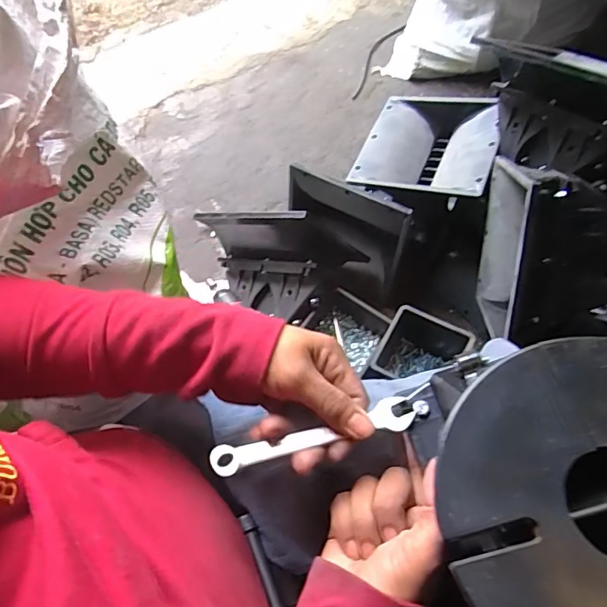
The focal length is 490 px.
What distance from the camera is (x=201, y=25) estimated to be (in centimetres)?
160.7

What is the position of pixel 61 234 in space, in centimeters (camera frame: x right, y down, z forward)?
(-24.6, -7.1, 49.5)

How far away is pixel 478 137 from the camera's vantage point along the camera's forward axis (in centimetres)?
85.5

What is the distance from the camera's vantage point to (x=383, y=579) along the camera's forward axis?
0.893 feet

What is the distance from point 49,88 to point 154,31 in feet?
4.85

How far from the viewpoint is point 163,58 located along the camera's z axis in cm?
160.2

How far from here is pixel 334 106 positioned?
129.3 cm

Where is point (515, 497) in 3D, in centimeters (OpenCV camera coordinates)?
(7.2, 6.6, 16.6)

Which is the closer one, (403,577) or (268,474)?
(403,577)

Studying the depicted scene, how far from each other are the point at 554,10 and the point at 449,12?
23.5 cm

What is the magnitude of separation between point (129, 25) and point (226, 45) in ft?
1.71

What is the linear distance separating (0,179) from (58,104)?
7.5 cm

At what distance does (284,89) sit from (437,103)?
54.7 cm

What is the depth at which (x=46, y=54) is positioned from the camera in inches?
15.03

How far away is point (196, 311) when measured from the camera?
13.15 inches

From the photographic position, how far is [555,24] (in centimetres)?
116.8

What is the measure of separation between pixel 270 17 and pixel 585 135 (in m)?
1.17

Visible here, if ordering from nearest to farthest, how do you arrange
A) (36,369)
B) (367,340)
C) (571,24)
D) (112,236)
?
(36,369)
(112,236)
(367,340)
(571,24)

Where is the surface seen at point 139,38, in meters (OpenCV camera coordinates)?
(-0.554, -0.894, 1.641)

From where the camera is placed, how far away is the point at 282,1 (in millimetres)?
1591

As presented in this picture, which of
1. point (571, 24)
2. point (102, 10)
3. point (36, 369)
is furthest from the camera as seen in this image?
point (102, 10)

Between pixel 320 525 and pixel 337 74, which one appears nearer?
pixel 320 525

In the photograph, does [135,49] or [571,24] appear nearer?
[571,24]
